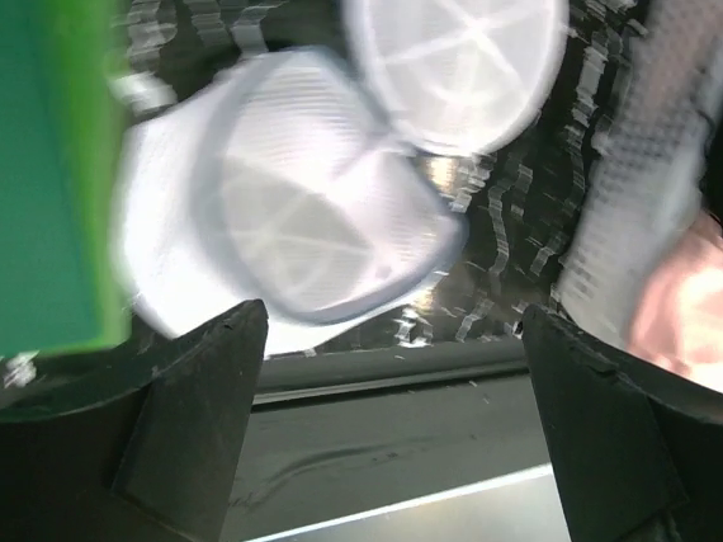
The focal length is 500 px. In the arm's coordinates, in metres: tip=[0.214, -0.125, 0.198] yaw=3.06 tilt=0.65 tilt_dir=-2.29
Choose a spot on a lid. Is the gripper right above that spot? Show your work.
Lid: at (455, 19)
Going straight down, the gripper lands at: (285, 191)
Error right in the image: about 0.116 m
Error up in the image: about 0.096 m
Image right, in the arm's axes = (cos(yaw), sin(yaw)) = (cos(3.06), sin(3.06)) = (-0.997, 0.082)
Image up, in the arm's axes = (-sin(yaw), cos(yaw)) = (-0.082, -0.997)
Move = error right * image right + error up * image up = 0.116 * (-0.997, 0.082) + 0.096 * (-0.082, -0.997) = (-0.124, -0.086) m
Target = tip + move = (0.214, -0.125) + (-0.124, -0.086) = (0.090, -0.211) m
Distance to move = sqrt((-0.124)^2 + (-0.086)^2) = 0.151 m
Lined up (within 0.02 m)? 0.151 >= 0.02, so no
